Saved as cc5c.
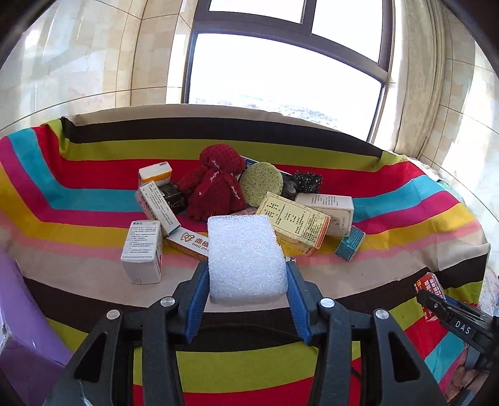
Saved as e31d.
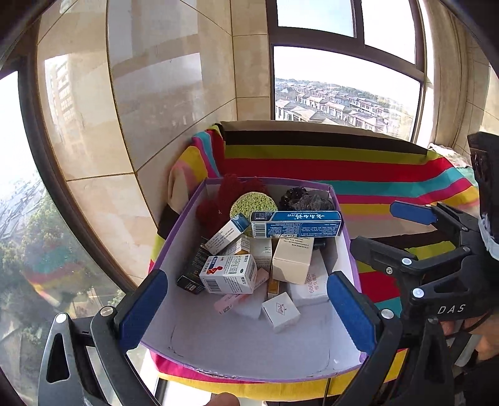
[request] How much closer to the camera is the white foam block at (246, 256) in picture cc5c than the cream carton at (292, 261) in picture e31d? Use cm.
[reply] 11.2 centimetres
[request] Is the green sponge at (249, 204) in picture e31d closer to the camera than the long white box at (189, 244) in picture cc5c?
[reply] nope
